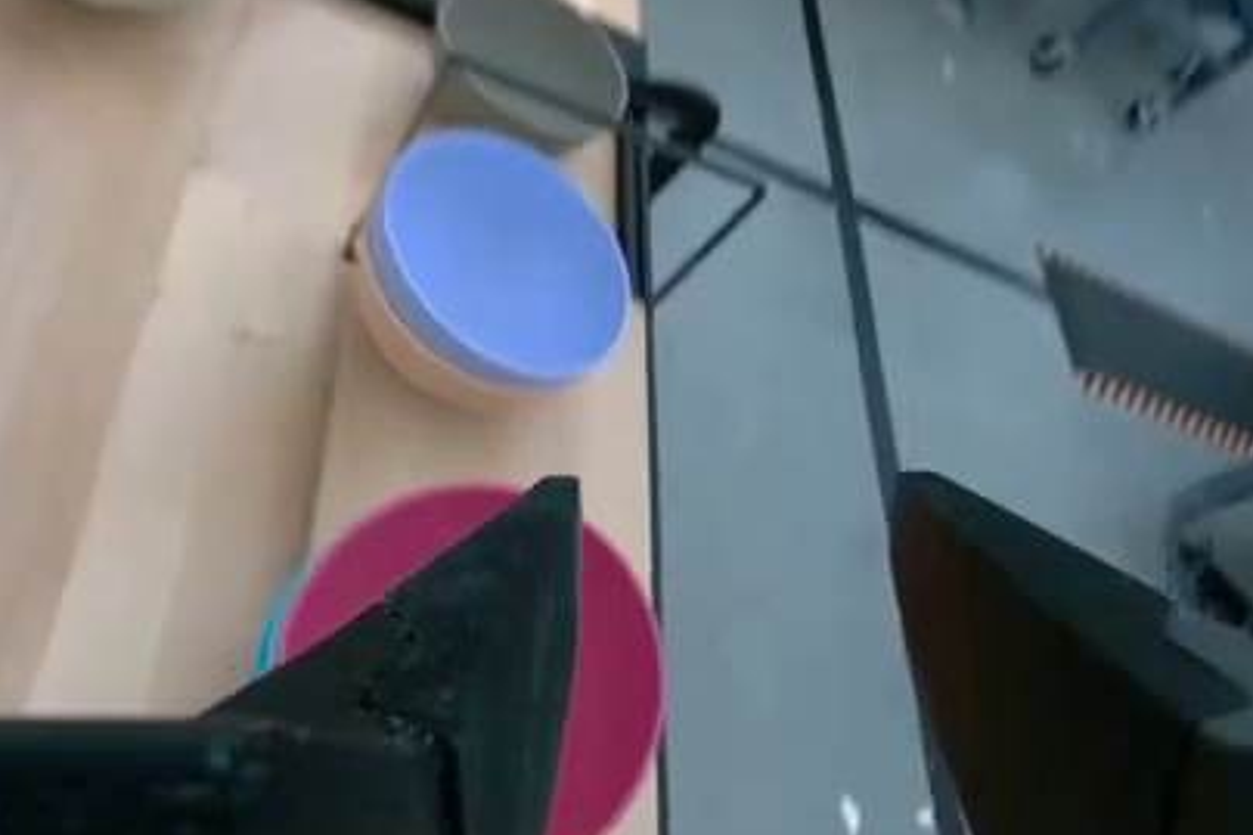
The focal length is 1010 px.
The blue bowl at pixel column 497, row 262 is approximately 14.8 cm in width.
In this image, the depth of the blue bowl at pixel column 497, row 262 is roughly 56.8 cm.
